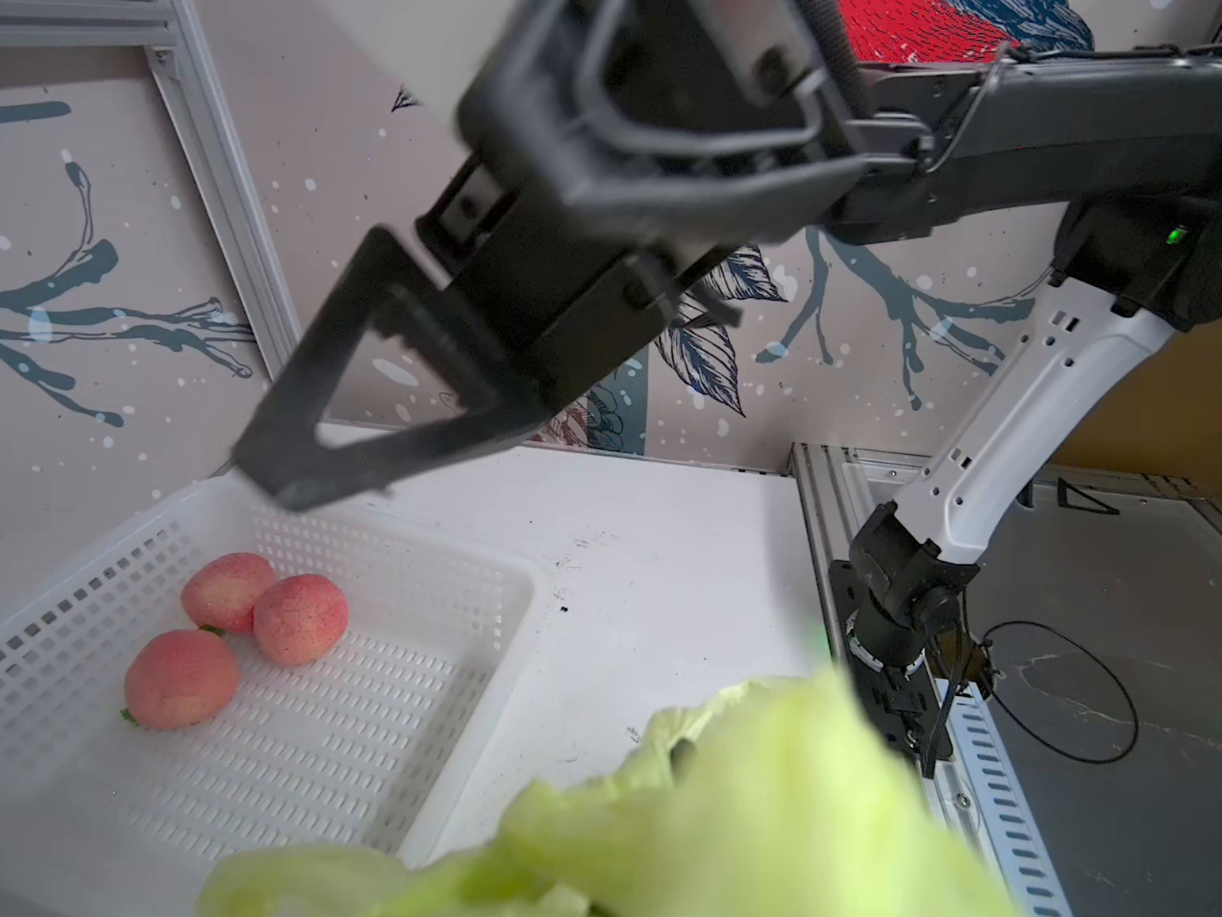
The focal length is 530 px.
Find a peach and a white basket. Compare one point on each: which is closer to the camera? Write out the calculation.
Peach: pixel (303, 609), depth: about 43.2 cm
White basket: pixel (91, 810), depth: about 36.7 cm
Comparison: 36.7 < 43.2
Closer: white basket
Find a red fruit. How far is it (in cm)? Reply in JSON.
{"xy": [223, 589], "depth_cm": 43.9}
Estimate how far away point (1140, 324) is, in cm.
31.4
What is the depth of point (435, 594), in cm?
46.3
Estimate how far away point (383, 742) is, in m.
0.416
